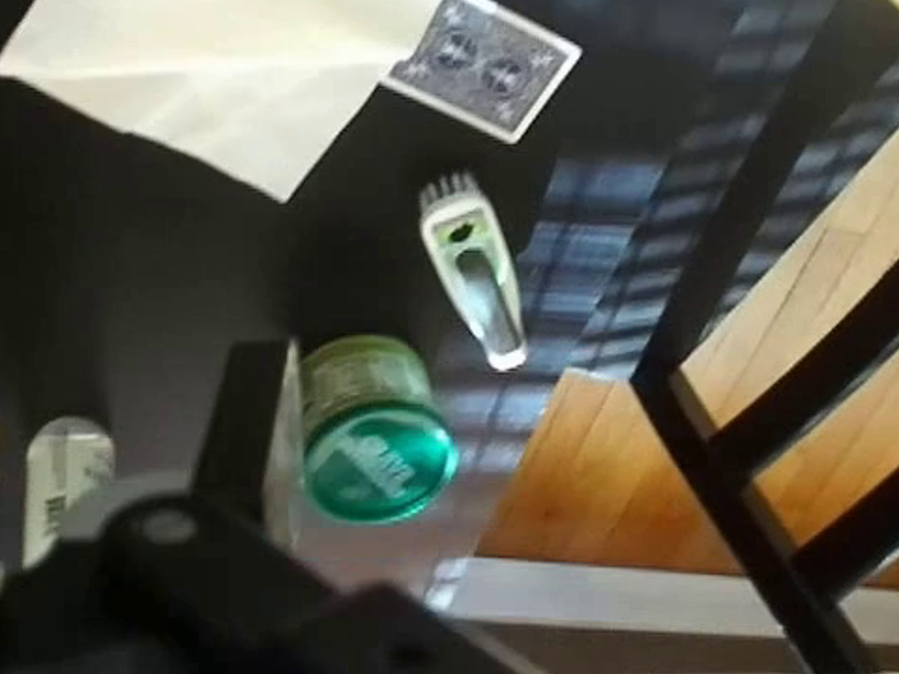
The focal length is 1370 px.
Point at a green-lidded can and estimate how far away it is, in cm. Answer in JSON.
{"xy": [379, 463], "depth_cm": 75.2}
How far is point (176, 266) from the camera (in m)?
0.732
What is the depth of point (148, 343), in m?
0.759
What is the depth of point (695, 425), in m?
1.210
